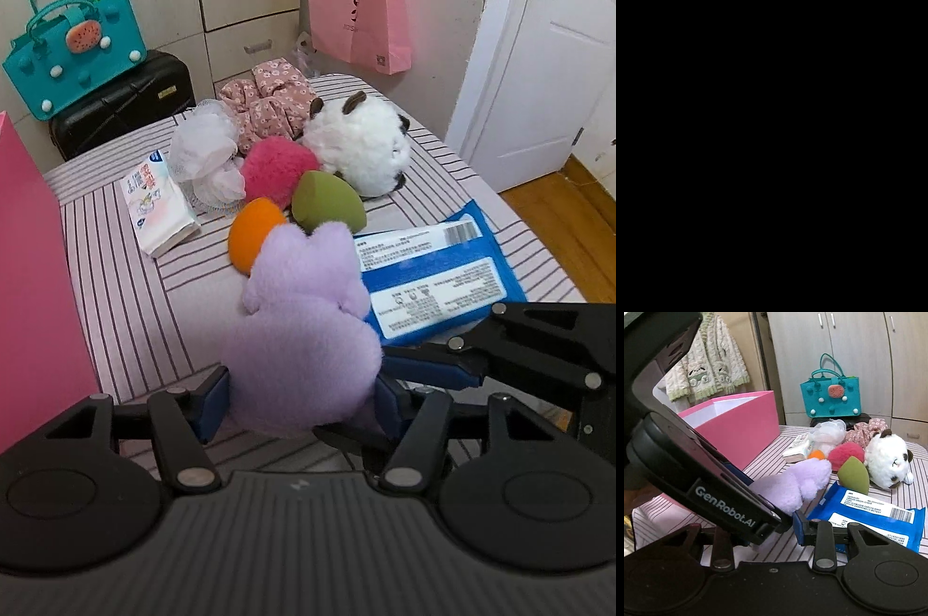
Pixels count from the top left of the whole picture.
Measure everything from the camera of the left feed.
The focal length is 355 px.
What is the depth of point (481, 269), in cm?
20.6
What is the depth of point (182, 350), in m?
0.201
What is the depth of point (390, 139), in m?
0.214
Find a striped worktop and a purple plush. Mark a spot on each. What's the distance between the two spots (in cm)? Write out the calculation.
Striped worktop: pixel (123, 303), depth ≈ 21.5 cm
Purple plush: pixel (301, 341), depth ≈ 12.5 cm
Difference in the image plane ≈ 11.7 cm
Depth difference = 21.5 − 12.5 = 9.0 cm
Total distance = √(difference in the image plane² + depth difference²) = √(11.7² + 9.0²) = 14.8 cm
